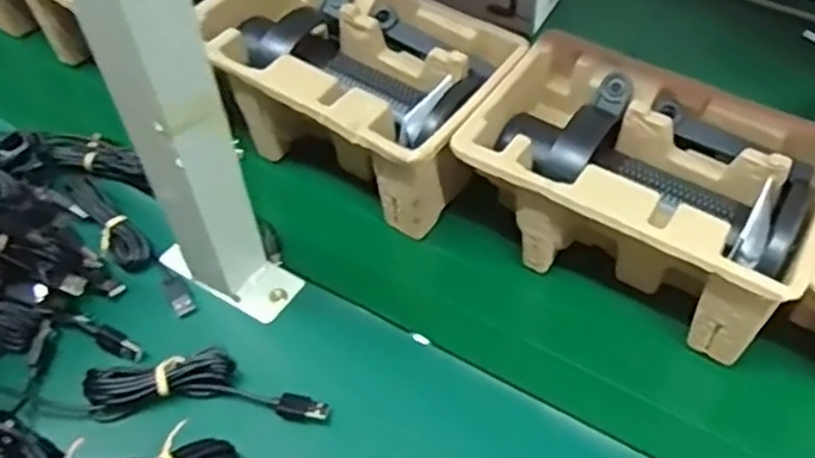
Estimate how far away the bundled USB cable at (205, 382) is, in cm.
45.3
